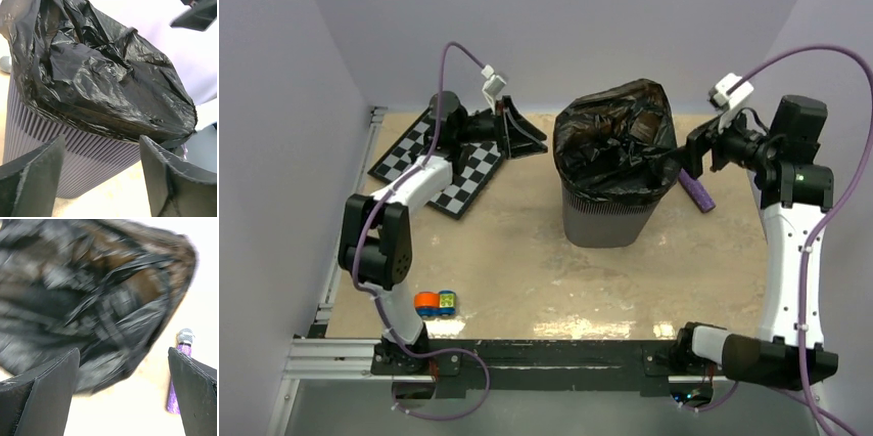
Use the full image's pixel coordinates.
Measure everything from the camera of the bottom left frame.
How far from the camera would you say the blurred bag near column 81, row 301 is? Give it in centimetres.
25.3 cm

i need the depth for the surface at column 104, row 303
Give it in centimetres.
24.3 cm

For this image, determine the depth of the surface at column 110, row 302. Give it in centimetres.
24.4 cm

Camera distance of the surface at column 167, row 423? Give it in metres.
0.452 m

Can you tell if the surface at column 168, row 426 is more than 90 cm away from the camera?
no

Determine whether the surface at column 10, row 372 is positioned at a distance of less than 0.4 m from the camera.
yes

